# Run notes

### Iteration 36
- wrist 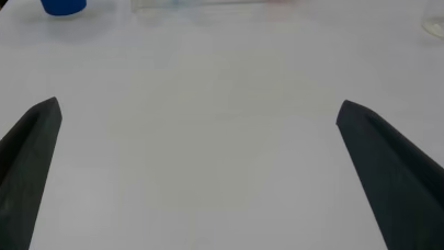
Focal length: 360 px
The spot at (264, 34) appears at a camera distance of 45.5 centimeters.
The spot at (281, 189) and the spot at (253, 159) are 3.6 centimeters apart.

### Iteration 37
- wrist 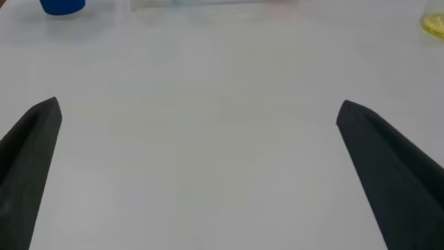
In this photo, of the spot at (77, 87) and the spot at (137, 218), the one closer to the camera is the spot at (137, 218).

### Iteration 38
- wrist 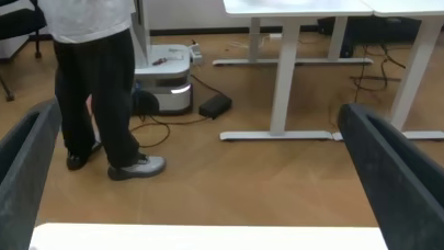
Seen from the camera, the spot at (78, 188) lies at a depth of 157.3 centimeters.
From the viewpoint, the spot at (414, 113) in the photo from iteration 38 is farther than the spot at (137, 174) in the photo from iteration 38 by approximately 59.7 centimeters.
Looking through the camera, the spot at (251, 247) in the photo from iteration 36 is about 24.6 centimeters away.
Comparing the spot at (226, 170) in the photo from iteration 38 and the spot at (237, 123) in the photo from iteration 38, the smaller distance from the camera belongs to the spot at (226, 170) in the photo from iteration 38.
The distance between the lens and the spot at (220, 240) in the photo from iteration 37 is 24.7 centimeters.
